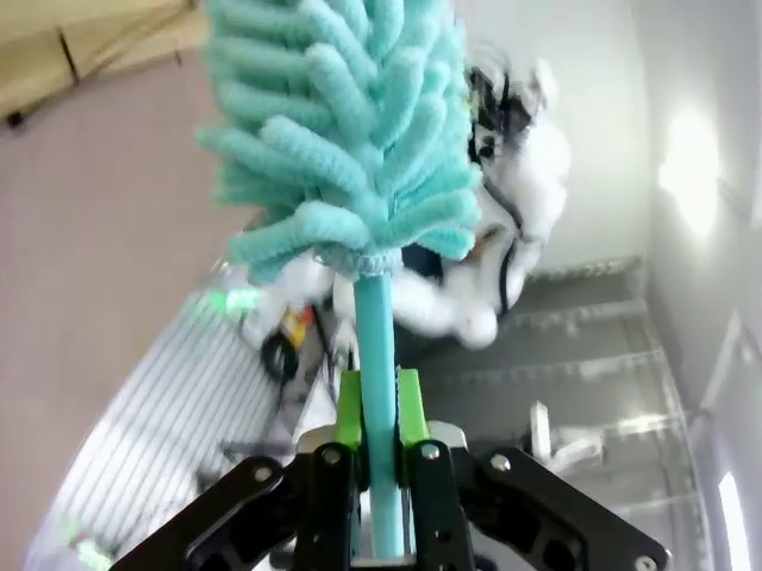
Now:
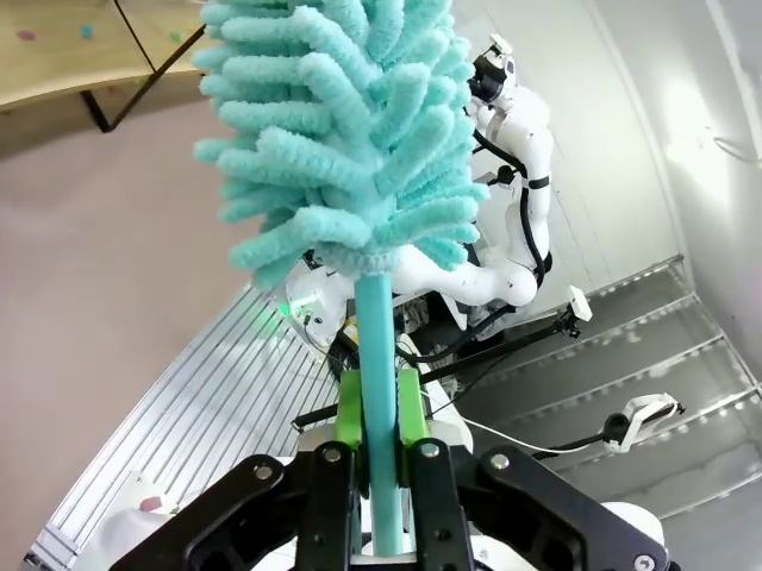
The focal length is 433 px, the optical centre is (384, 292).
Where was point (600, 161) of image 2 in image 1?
[587, 147]
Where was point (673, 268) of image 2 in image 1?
[629, 269]
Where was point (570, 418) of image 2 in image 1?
[493, 393]
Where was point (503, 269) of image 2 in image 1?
[465, 303]
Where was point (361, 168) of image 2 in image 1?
moved
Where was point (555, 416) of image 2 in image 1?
[478, 388]
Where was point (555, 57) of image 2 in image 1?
[572, 33]
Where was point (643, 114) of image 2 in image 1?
[645, 116]
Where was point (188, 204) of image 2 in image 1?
[118, 213]
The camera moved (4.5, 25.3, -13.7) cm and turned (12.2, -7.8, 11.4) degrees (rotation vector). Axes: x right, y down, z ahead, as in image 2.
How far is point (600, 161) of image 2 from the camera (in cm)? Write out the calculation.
In image 1: (587, 147)
Lens distortion: too large to triangulate
Estimated depth ≈ 333.1 cm
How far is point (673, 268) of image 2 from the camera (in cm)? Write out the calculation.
In image 1: (629, 269)
Lens distortion: too large to triangulate
Estimated depth ≈ 361.9 cm
